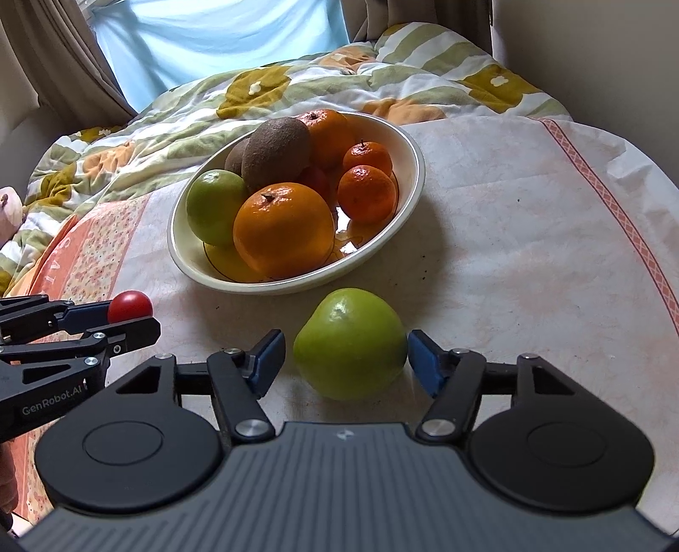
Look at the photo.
The green apple at 350,344 width?
Options: 10 cm | 2 cm | 5 cm | 1 cm

5 cm

Which one is closer up, the green apple at 350,344 or the counter at 531,238?
Options: the counter | the green apple

the green apple

